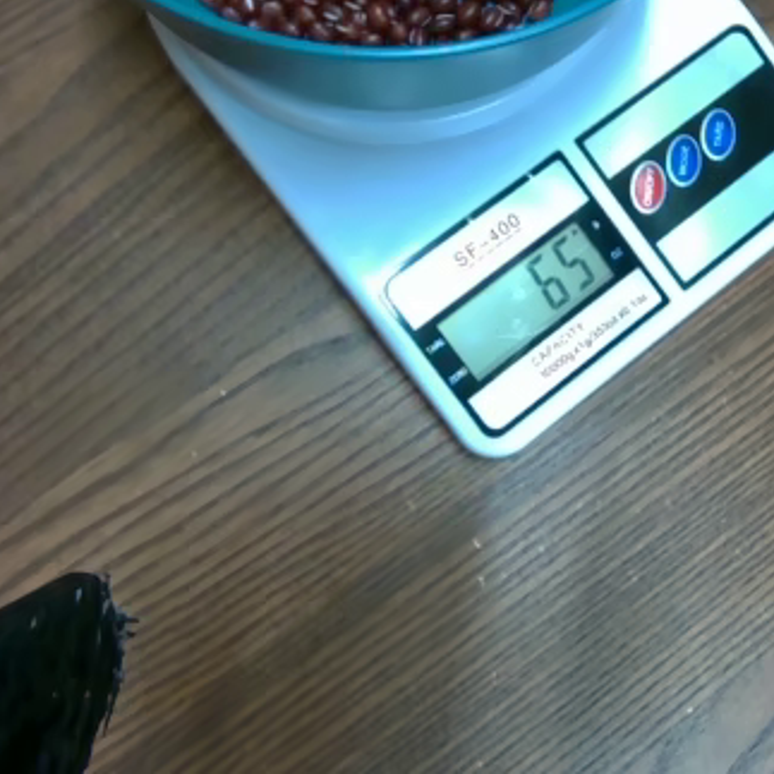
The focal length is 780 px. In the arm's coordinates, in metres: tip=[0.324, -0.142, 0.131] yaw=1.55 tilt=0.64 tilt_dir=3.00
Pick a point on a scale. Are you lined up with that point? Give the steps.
Scale: pixel (530, 221)
Where the gripper would land, going straight down: (456, 539)
Offset right in the picture ≈ 0.019 m
Offset up in the picture ≈ 0.091 m
Picture right, in the arm's axes = (cos(yaw), sin(yaw)) = (cos(1.55), sin(1.55)) = (0.021, 1.000)
Picture up, in the arm's axes = (-sin(yaw), cos(yaw)) = (-1.000, 0.021)
Move = offset right × picture right + offset up × picture up = 0.019 × (0.021, 1.000) + 0.091 × (-1.000, 0.021) = (-0.091, 0.021) m
New position = tip + move = (0.324, -0.142) + (-0.091, 0.021) = (0.233, -0.121) m
Distance to move = √((-0.091)² + 0.021²) = 0.093 m
Lined up (within 0.02 m)? 0.093 ≥ 0.02, so no
